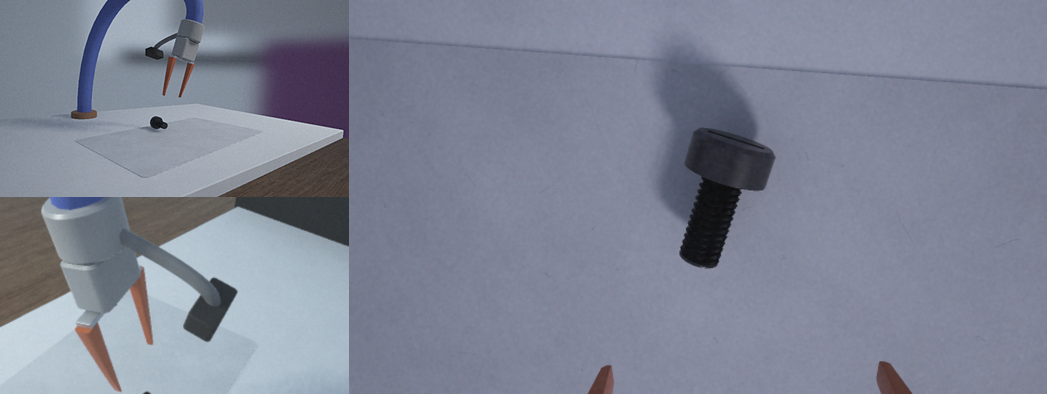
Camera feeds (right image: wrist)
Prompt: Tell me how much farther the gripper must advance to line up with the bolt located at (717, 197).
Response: Roughly 8.3 centimetres

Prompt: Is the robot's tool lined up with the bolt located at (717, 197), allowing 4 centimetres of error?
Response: Yes

